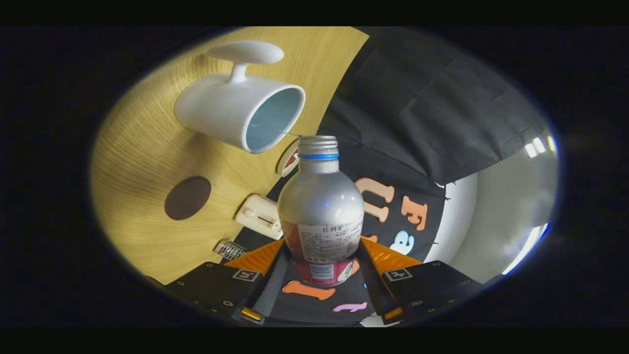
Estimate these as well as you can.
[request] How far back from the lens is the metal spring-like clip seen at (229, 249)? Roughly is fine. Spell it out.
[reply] Forty-six centimetres
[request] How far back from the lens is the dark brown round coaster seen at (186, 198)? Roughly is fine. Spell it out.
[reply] Nineteen centimetres
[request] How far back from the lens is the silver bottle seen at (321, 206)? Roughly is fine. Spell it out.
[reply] Ten centimetres
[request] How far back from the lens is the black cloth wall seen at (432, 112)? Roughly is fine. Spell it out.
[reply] Fifty-nine centimetres
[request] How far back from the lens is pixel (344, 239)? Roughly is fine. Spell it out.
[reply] Eleven centimetres
